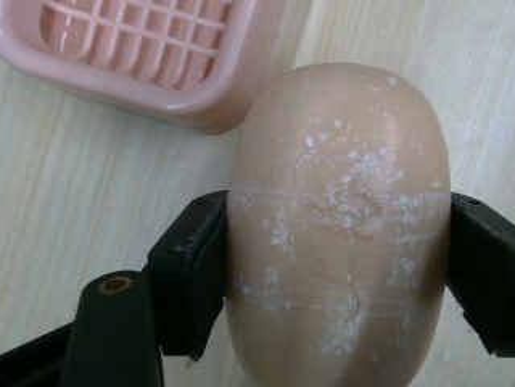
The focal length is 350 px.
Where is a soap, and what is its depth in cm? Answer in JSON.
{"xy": [337, 218], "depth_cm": 7.2}
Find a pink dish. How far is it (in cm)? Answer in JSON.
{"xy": [203, 89], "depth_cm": 10.8}
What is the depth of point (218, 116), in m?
0.12
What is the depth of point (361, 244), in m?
0.07
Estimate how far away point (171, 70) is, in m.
0.12
